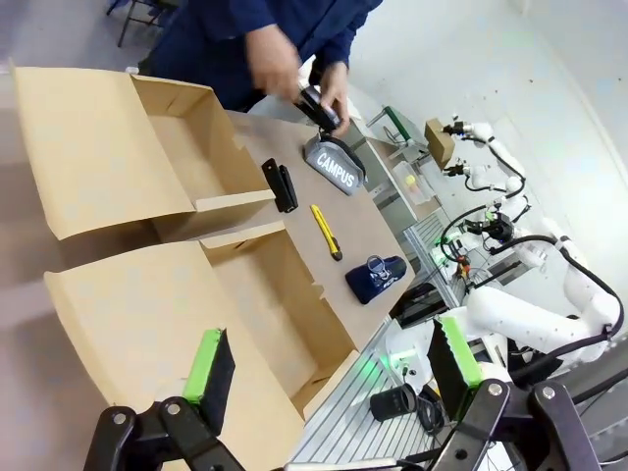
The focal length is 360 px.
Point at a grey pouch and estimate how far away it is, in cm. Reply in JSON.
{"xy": [326, 152], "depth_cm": 96.0}
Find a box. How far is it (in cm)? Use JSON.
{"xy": [125, 147], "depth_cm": 36.3}
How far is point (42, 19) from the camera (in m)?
1.18
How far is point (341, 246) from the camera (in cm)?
84.7
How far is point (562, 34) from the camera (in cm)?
238.8
